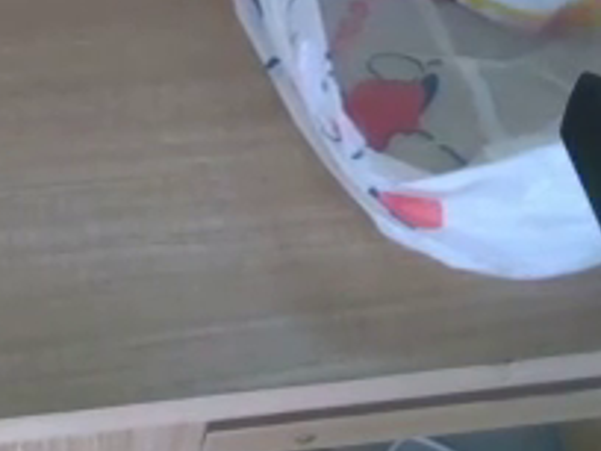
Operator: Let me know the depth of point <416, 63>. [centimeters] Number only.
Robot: 49.7
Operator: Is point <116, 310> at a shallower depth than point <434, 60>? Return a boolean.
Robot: true
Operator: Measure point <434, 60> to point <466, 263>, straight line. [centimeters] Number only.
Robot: 13.7
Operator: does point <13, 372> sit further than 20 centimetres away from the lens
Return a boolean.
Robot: true
